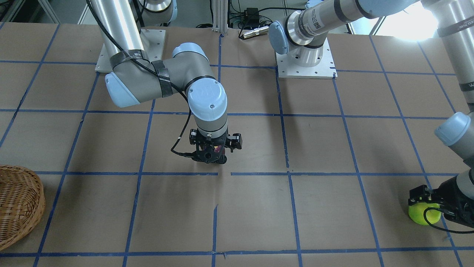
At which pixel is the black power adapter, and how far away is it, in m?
(250, 16), 2.286 m
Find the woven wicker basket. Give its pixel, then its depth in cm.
(22, 198), 76.8 cm
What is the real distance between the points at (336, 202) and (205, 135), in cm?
49.6
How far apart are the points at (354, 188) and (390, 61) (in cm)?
65.8
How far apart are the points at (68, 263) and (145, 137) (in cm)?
42.3
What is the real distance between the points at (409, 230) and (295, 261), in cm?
37.4
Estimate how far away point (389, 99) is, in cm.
104.4
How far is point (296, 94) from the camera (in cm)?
103.9
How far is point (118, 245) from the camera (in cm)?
73.3
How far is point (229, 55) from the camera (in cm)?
112.6
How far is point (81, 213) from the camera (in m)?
0.771
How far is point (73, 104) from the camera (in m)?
0.960
